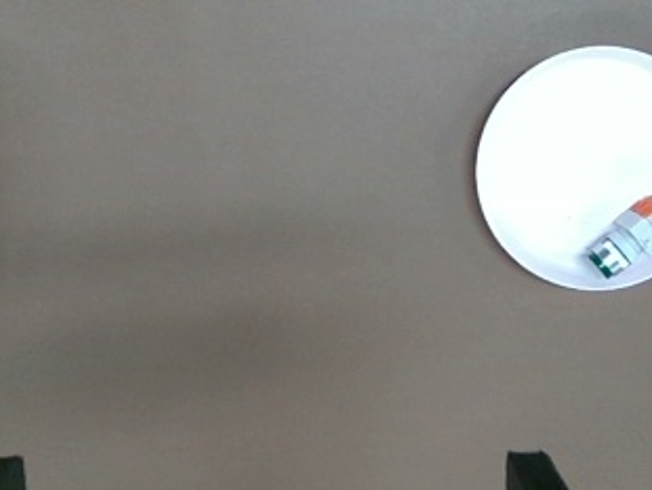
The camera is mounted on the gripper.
- Range to the spot at (642, 184)?
- Approximately 24.5 inches.
- Looking at this photo, what's the depth of the spot at (495, 272)?
- Approximately 25.4 inches.
- How far apart are the spot at (108, 55) and the spot at (173, 350) in real space, point to point?
- Approximately 9.4 inches.
